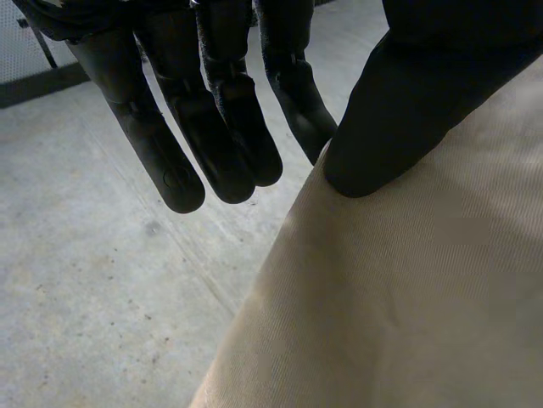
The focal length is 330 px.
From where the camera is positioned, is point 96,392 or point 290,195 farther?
point 290,195

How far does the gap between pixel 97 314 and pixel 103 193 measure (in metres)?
0.33

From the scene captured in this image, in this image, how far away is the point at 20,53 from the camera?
101.4 centimetres

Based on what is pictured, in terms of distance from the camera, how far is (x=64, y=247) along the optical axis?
0.77 meters

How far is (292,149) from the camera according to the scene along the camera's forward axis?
1008 millimetres

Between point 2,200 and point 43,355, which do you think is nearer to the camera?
point 43,355

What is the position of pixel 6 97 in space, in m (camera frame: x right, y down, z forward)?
(-0.846, -0.348, 1.051)

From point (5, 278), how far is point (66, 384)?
0.29m

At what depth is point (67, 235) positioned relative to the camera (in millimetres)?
788

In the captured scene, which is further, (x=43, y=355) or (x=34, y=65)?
(x=34, y=65)

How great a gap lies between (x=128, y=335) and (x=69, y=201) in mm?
403

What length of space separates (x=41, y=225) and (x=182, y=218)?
336 mm

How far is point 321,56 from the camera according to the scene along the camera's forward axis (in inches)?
53.09

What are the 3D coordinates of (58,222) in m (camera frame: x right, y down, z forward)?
(-0.524, 0.037, 0.808)

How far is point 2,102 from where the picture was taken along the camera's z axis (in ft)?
3.44

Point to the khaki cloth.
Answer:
[399, 315]

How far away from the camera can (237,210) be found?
2.803 feet

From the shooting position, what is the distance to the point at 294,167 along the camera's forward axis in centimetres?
96.2
